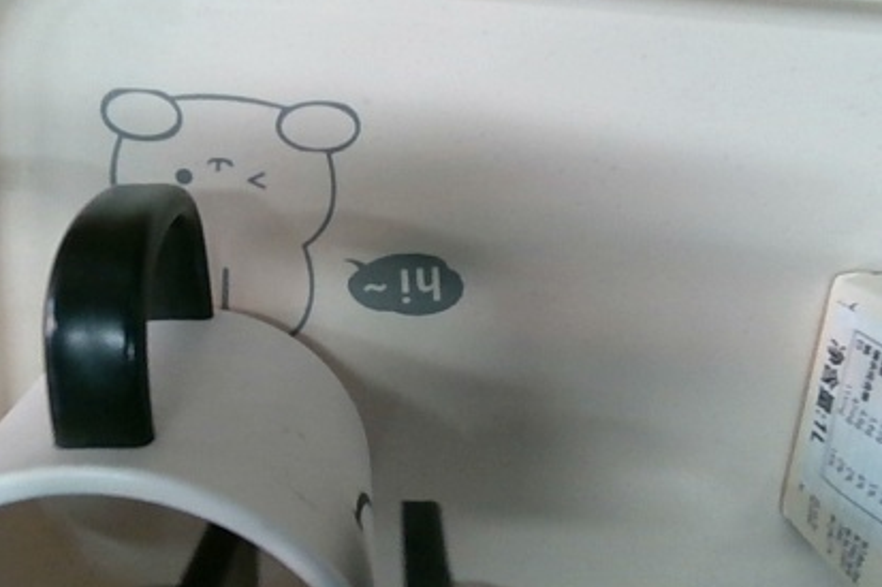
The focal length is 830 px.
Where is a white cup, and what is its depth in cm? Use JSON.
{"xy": [39, 536], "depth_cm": 20.8}
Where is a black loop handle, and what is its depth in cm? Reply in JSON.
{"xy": [129, 270], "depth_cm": 13.3}
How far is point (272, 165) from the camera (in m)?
0.197
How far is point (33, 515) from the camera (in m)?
0.210
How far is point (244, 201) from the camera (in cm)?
19.9
